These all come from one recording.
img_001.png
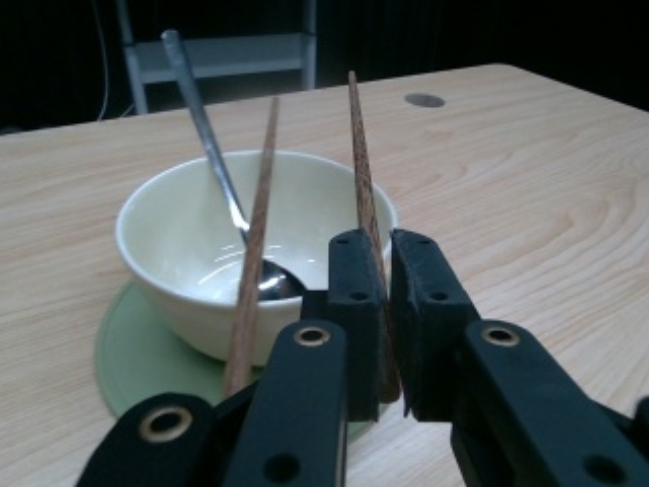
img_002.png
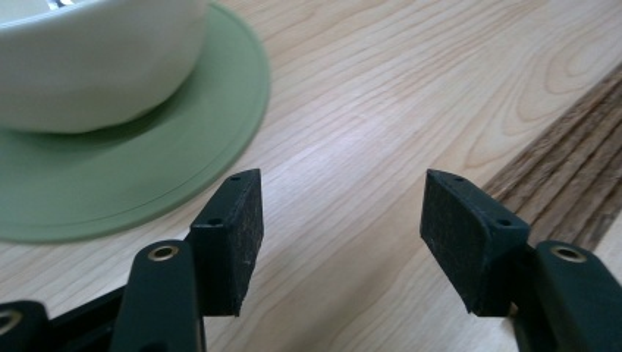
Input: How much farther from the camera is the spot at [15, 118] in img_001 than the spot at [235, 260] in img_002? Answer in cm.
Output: 149.6
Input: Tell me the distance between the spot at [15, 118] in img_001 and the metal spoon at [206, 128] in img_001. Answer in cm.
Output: 172.0
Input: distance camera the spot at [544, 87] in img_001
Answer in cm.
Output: 61.4
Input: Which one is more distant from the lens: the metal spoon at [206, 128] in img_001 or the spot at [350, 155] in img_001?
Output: spot at [350, 155] in img_001
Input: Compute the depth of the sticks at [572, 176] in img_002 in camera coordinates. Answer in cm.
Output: 14.2
